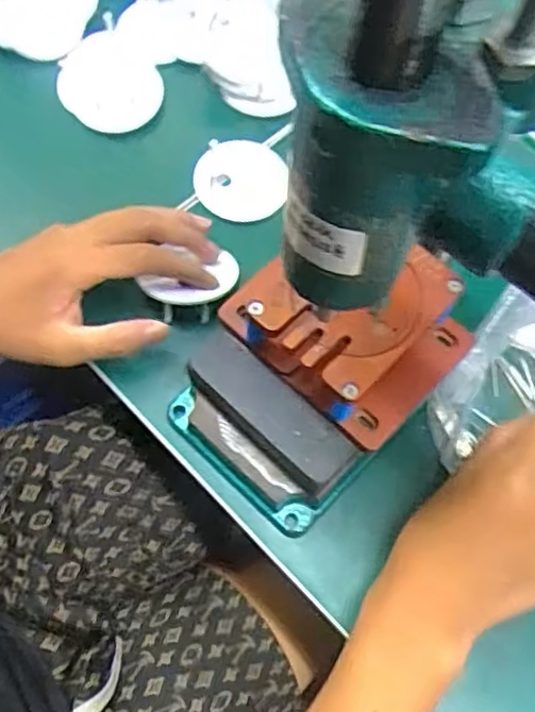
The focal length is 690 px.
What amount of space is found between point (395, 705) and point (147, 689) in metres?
0.244

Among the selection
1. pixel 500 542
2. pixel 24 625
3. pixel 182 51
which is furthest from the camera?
pixel 182 51

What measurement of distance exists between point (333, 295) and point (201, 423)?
0.167 m

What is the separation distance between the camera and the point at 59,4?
0.525 m

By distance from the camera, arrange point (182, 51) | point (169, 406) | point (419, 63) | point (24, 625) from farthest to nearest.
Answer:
1. point (182, 51)
2. point (24, 625)
3. point (169, 406)
4. point (419, 63)

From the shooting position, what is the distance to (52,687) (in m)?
0.448

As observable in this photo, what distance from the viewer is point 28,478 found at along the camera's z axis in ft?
1.650

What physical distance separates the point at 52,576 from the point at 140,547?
7.0cm

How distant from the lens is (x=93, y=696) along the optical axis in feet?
1.513

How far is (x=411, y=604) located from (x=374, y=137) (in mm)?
243

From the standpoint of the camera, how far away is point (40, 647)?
0.462m

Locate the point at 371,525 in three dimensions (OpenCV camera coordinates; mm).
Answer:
(62, 100, 400)

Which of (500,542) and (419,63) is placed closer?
(419,63)

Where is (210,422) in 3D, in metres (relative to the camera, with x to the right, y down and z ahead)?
(-0.033, 0.038, 0.388)

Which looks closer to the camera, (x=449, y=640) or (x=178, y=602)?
(x=449, y=640)

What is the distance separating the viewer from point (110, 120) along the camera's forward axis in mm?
491

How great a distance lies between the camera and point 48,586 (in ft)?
1.634

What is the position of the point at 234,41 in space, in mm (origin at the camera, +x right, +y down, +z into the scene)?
(-23, -222, 502)

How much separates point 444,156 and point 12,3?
46.6 cm

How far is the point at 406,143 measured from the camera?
0.567 feet

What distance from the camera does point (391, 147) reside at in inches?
6.92

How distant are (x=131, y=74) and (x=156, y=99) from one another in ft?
0.094

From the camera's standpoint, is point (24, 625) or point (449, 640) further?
point (24, 625)
